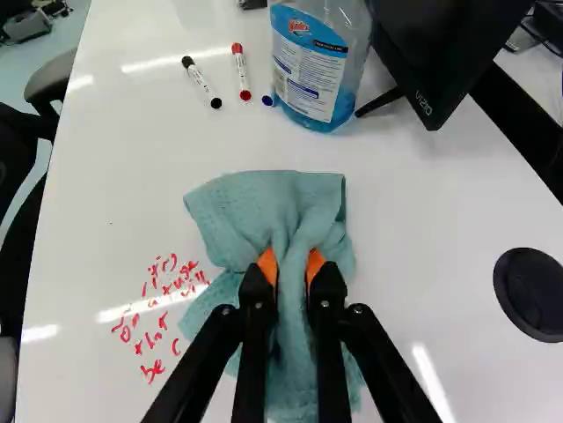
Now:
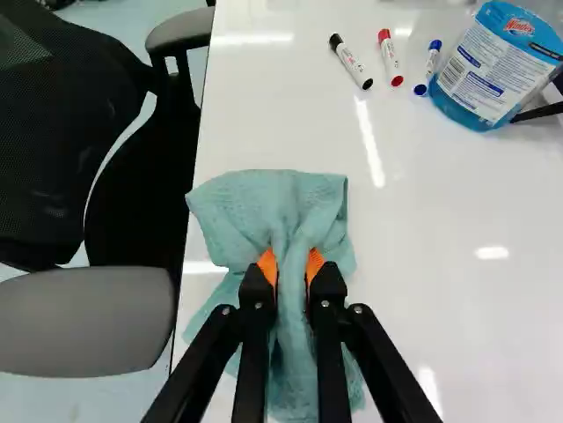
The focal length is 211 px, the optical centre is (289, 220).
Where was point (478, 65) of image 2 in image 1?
[290, 71]
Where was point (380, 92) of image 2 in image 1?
[232, 108]
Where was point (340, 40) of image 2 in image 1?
[191, 62]
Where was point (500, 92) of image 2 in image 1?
[316, 94]
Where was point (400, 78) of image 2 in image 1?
[247, 93]
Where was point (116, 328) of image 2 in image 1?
out of view
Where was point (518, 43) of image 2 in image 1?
[305, 43]
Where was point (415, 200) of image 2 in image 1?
hidden
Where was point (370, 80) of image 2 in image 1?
[216, 99]
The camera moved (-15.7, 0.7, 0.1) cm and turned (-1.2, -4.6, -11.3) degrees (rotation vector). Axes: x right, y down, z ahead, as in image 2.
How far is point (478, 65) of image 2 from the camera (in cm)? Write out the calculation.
Same point in image 1: (290, 71)
Lens distortion: too large to triangulate
Depth ≈ 22.4 cm
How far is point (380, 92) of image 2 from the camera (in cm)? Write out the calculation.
Same point in image 1: (232, 108)
Lens distortion: small
Without the rotation = (232, 108) rotated by (1.2, 4.6, 11.3) degrees = (272, 97)
Shift in x = 272 - 380 = -108 px
Pixels from centre = 272 - 289 = -17 px
Depth = (focal length × move right - pixels from centre × move ahead) / shift = (211 × (-15.7) - (-17) × 0.1) / (-108) = (-3312.7 - (-1.7)) / (-108) = -3311 / (-108) = 30.7 cm
